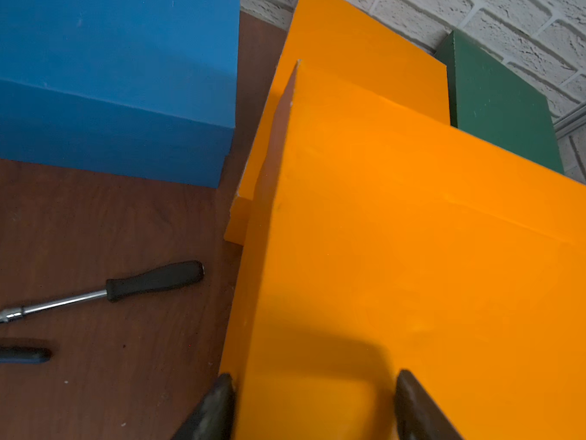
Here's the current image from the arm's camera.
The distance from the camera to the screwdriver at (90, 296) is 28.5 centimeters.
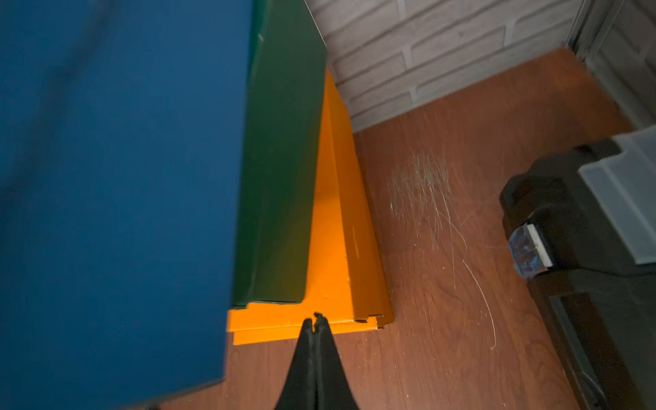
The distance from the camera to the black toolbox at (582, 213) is 19.5 centimeters.
